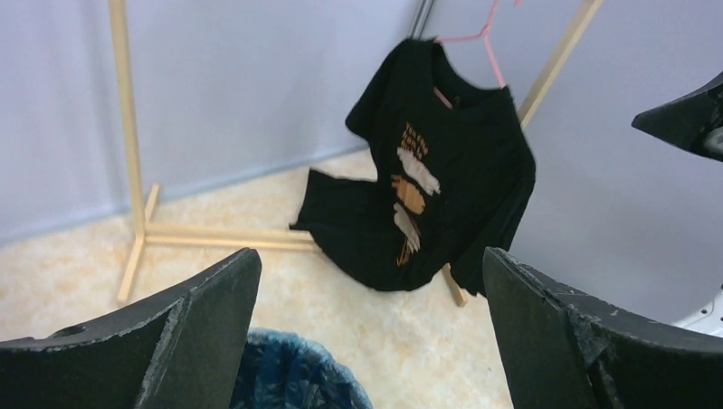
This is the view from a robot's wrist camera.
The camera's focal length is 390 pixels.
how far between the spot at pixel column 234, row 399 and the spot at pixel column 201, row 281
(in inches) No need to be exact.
It's about 12 in.
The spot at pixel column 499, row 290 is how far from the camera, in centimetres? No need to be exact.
I'd say 13 cm.
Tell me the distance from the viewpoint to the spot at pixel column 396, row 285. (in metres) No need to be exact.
It's roughly 0.71 m from the lens.
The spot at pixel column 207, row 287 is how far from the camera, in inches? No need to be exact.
Its depth is about 4 in.
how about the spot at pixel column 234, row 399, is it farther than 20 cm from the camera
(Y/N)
Y
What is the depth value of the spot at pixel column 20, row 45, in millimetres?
510 mm.
